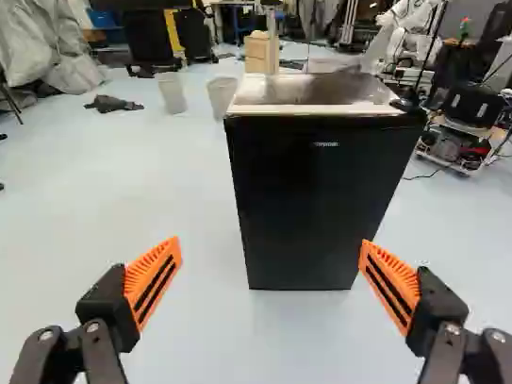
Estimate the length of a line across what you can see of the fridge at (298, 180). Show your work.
True size ≈ 45.8 cm
Endpoints: (233, 186), (404, 171)
Size in pixels = √((404 − 233)² + (186 − 171)²) = 172 px
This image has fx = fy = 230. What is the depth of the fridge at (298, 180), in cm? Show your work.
Distance from the camera = focal length × true size ÷ size in pixels = 230 × 45.8 ÷ 172 = 61.2 cm
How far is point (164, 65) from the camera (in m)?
3.967
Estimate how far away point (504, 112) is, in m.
1.343
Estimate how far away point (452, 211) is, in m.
1.388
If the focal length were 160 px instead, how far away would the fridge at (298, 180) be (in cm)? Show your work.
Distance from the camera = focal length × true size ÷ size in pixels = 160 × 45.8 ÷ 172 = 42.6 cm
